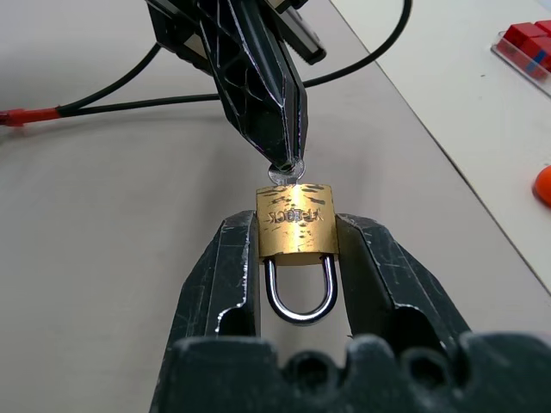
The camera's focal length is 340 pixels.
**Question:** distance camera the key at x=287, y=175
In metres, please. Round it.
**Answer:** 0.12 metres

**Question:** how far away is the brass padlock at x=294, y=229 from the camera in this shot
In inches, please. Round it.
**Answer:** 4 inches

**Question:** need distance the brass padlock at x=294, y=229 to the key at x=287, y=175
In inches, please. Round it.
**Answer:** 1 inch

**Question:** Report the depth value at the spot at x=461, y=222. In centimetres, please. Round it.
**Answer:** 23 centimetres

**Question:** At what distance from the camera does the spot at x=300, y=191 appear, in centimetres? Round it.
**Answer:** 11 centimetres

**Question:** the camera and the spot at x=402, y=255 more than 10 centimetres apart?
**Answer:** nope

